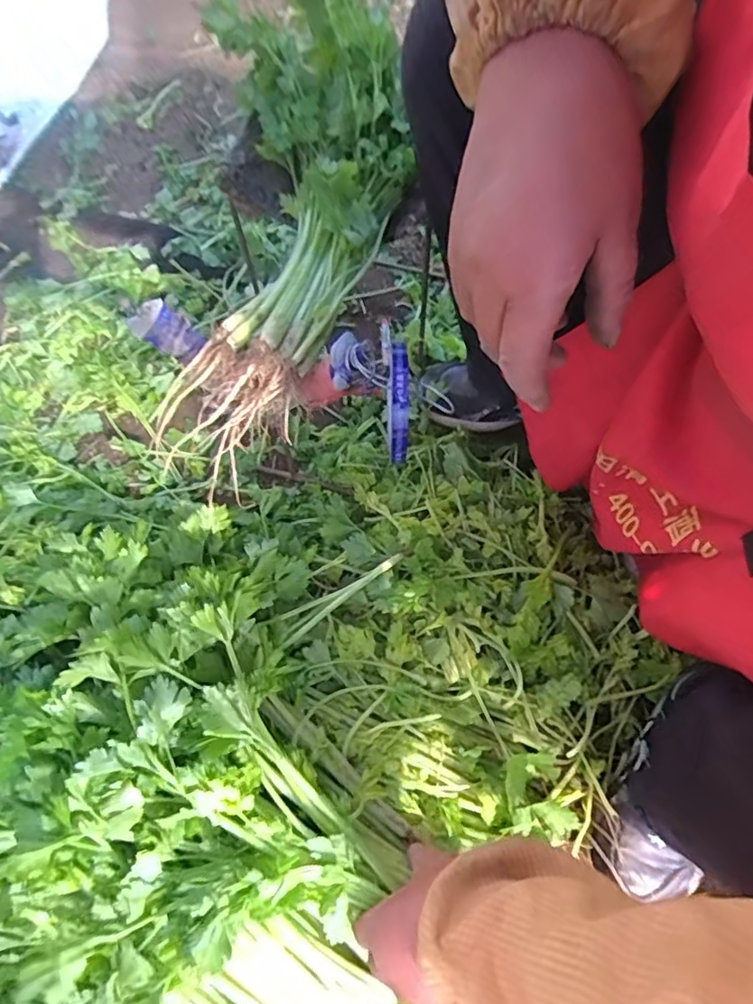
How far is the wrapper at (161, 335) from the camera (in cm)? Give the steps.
Edges: (137, 309), (197, 354)
True size ≈ 6.3 cm
Size in the image = √((197 − 137)² + (354 − 309)²) = 75 px
Focal length ≈ 550 px
Distance from the camera = focal length × true size ÷ size in the image = 550 × 6.3 ÷ 75 = 46.2 cm
